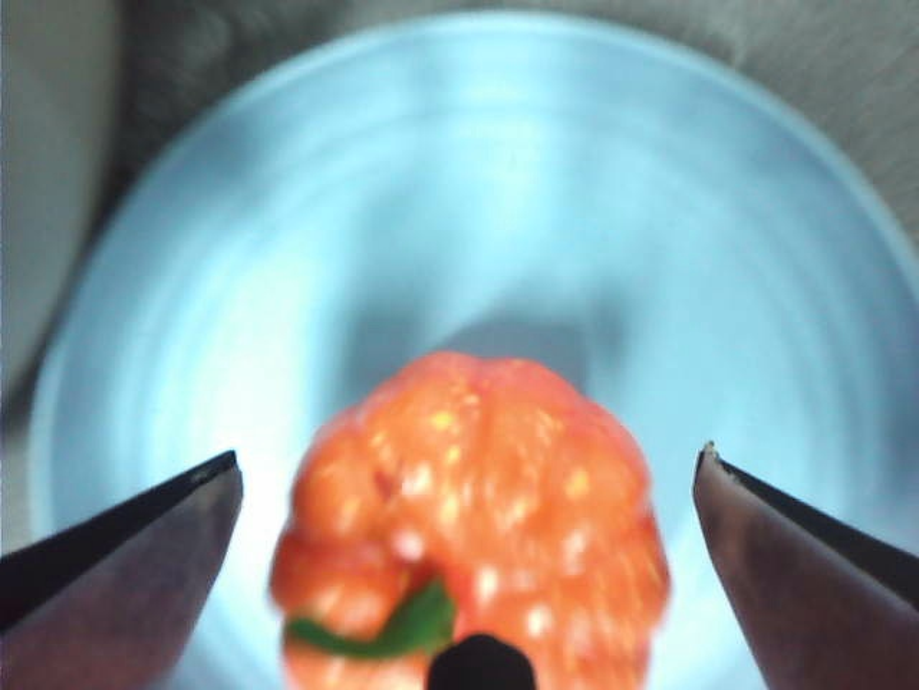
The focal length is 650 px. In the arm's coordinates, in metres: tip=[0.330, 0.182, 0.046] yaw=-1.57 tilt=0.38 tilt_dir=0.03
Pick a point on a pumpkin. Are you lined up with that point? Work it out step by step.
Pumpkin: at (483, 532)
Spot straight below the gripper: (470, 468)
Gap right in the picture ≈ 0.003 m
Gap up in the picture ≈ -0.007 m
Picture right, in the arm's axes = (cos(yaw), sin(yaw)) = (cos(-1.57), sin(-1.57)) = (0.001, -1.000)
Picture up, in the arm's axes = (-sin(yaw), cos(yaw)) = (1.000, 0.001)
Move = gap right × picture right + gap up × picture up = 0.003 × (0.001, -1.000) + (-0.007) × (1.000, 0.001) = (-0.007, -0.003) m
Goal = tip + move = (0.330, 0.182) + (-0.007, -0.003) = (0.323, 0.179) m
Length of the move = √((-0.007)² + (-0.003)²) = 0.008 m
Lined up (within 0.02 m)? 0.008 < 0.02, so yes
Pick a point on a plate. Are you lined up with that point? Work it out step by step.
Plate: at (460, 187)
Spot straight below the gripper: (470, 468)
Gap right in the picture ≈ -0.003 m
Gap up in the picture ≈ 0.064 m
Picture right, in the arm's axes = (cos(yaw), sin(yaw)) = (cos(-1.57), sin(-1.57)) = (0.001, -1.000)
Picture up, in the arm's axes = (-sin(yaw), cos(yaw)) = (1.000, 0.001)
Move = gap right × picture right + gap up × picture up = -0.003 × (0.001, -1.000) + 0.064 × (1.000, 0.001) = (0.064, 0.003) m
Goal = tip + move = (0.330, 0.182) + (0.064, 0.003) = (0.394, 0.185) m
Length of the move = √(0.064² + 0.003²) = 0.064 m
Lined up (within 0.02 m)? 0.064 ≥ 0.02, so no
